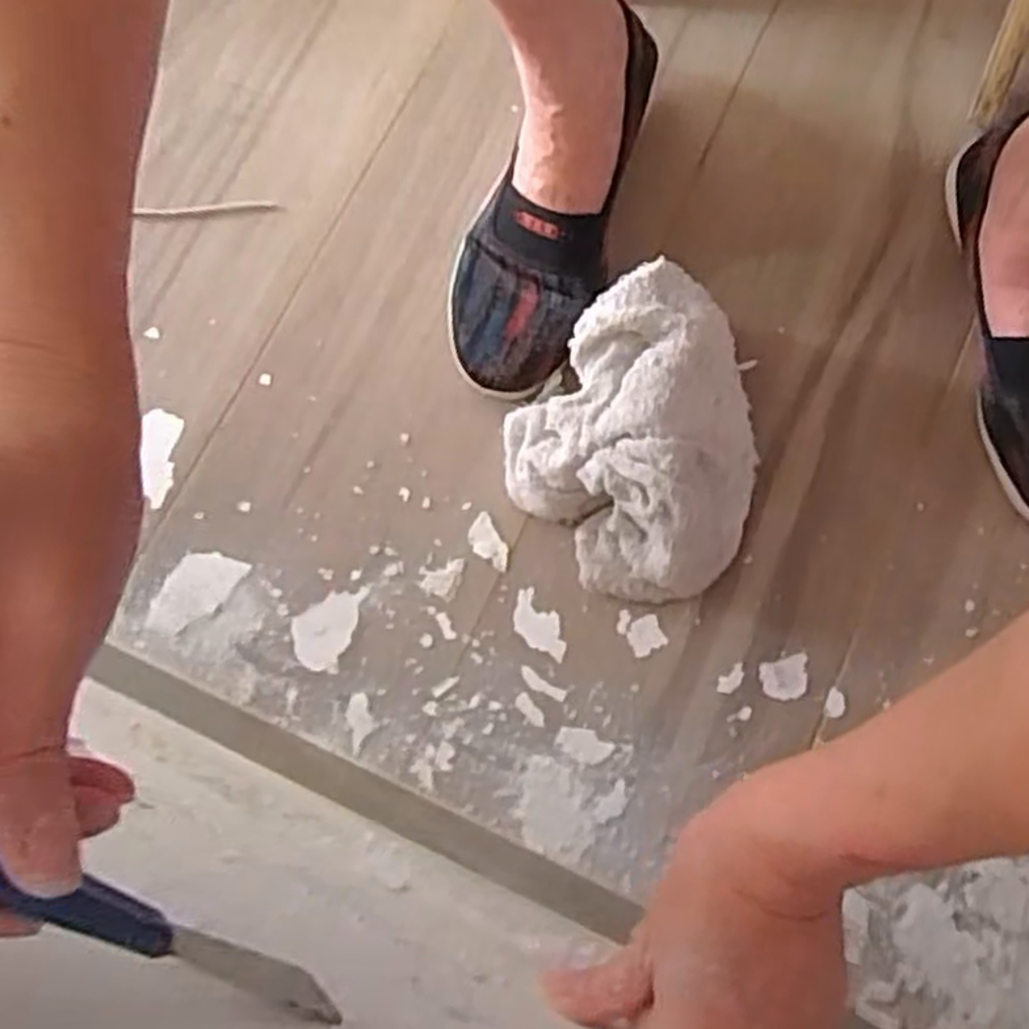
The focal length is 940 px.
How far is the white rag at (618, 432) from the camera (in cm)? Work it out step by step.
Edge pixels: (644, 262), (642, 603)
Actual size ~ 19.0 cm
Size in the image = sqrt((644 - 642)**2 + (603 - 262)**2) = 341 px
Distance from the camera = focal length * actual size / size in the image = 940 * 19.0 / 341 = 52.4 cm
